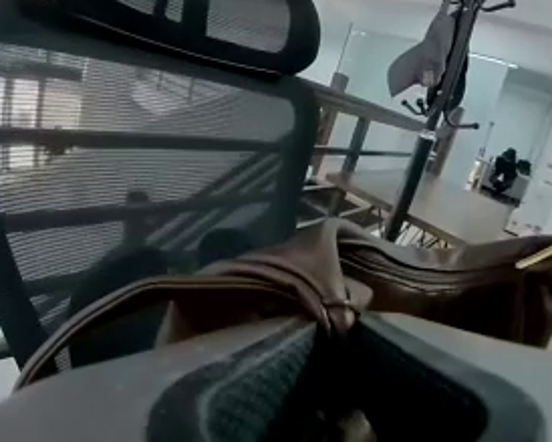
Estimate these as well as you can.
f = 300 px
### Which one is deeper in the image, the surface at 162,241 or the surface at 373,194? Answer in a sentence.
As for the surface at 373,194 and the surface at 162,241, the farther away is the surface at 373,194.

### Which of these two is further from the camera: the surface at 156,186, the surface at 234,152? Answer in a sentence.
Between the surface at 156,186 and the surface at 234,152, the more distant from the lens is the surface at 234,152.

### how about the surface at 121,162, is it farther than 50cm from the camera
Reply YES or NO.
NO

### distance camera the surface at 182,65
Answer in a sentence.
Relative to the camera, the surface at 182,65 sits at a depth of 33.1cm.

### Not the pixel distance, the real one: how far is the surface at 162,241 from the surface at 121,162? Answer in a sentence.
A string stretched from the surface at 162,241 to the surface at 121,162 would measure 10.5cm.

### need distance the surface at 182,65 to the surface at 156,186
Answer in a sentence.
distance from the surface at 182,65 to the surface at 156,186 is roughly 14.6cm

